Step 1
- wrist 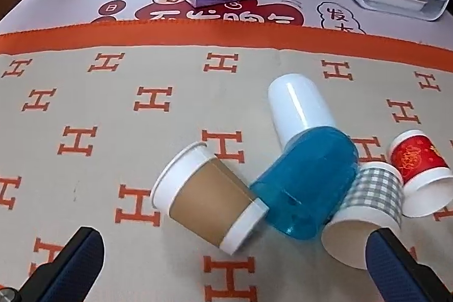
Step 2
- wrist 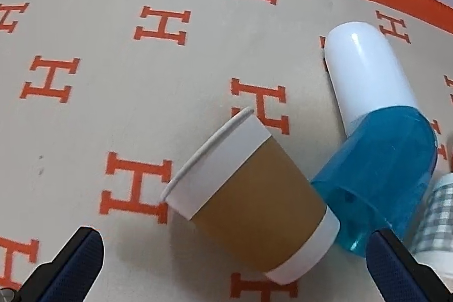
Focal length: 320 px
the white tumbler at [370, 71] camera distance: 8.5 inches.
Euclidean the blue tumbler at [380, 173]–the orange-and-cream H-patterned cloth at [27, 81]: 10.7 inches.
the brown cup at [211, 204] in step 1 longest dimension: 3.5 inches.
